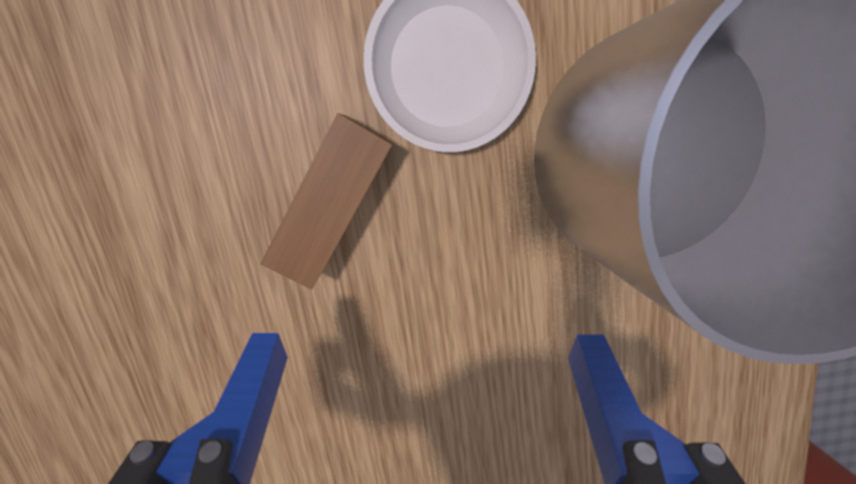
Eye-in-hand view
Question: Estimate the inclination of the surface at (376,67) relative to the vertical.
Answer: Approx. 27°

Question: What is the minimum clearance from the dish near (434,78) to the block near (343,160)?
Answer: Approx. 0.4 centimeters

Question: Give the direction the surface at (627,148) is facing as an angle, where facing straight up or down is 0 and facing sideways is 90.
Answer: Approx. 90°

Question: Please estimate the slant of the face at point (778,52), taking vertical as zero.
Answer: Approx. 2°

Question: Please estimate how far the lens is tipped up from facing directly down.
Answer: Approx. 15°

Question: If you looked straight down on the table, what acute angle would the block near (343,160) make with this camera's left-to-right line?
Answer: Approx. 60°

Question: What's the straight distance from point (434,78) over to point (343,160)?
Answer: Approx. 4.5 centimeters

